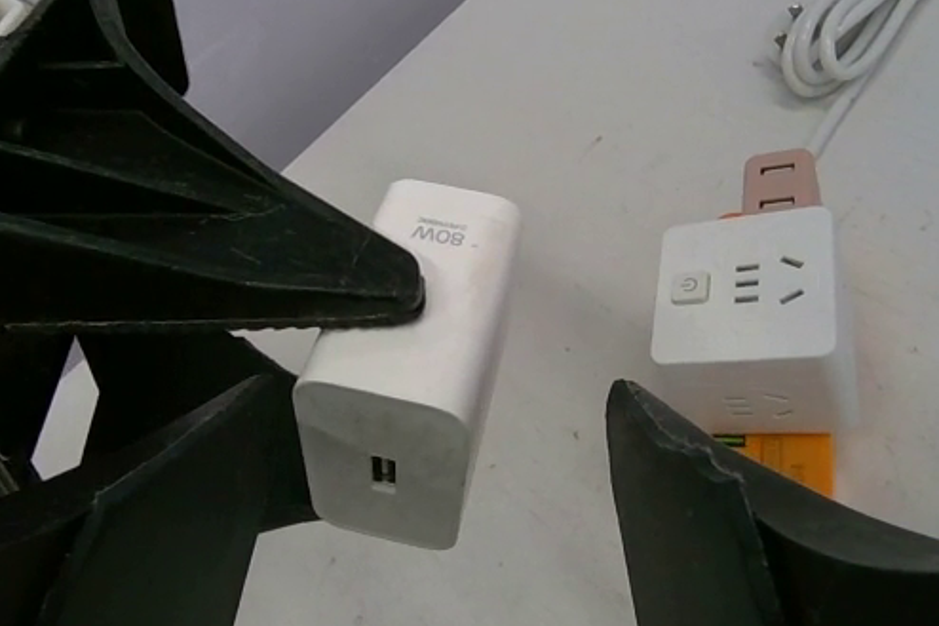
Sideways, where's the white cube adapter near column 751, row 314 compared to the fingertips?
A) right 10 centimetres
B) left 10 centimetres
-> A
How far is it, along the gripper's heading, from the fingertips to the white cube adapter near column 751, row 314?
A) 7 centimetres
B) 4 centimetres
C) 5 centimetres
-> A
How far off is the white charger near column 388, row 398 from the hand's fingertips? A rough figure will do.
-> 3 centimetres.
